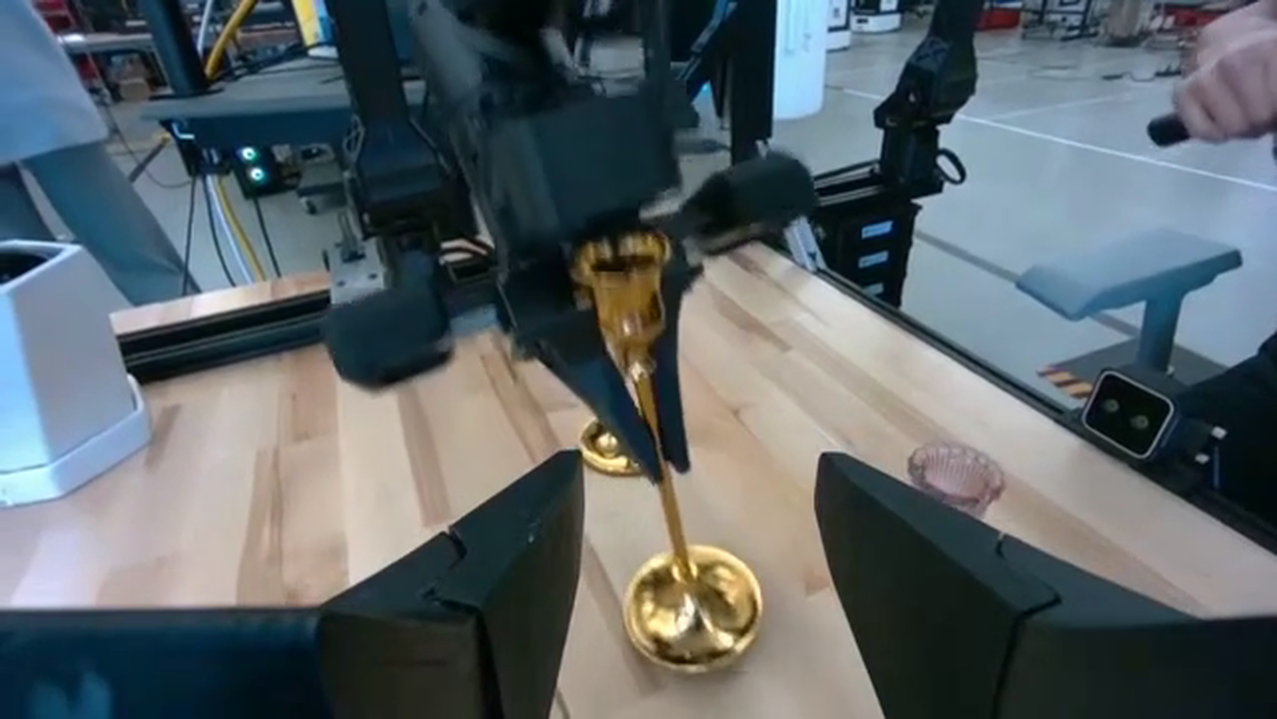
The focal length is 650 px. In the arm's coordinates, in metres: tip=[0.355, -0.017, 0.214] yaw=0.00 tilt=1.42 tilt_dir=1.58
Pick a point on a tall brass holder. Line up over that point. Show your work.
Tall brass holder: pixel (693, 596)
Going straight down, the gripper lands: below the image
Error right in the image ≈ -0.008 m
Error up in the image ≈ 0.134 m
Image right, in the arm's axes = (cos(yaw), sin(yaw)) = (cos(0.00), sin(0.00)) = (1.000, 0.000)
Image up, in the arm's axes = (-sin(yaw), cos(yaw)) = (0.000, 1.000)
Move = error right × image right + error up × image up = -0.008 × (1.000, 0.000) + 0.134 × (0.000, 1.000) = (-0.008, 0.134) m
New position = tip + move = (0.355, -0.017) + (-0.008, 0.134) = (0.347, 0.117) m
Distance to move = √((-0.008)² + 0.134²) = 0.134 m
Lined up to begin with (within 0.02 m)? 0.134 ≥ 0.02, so no
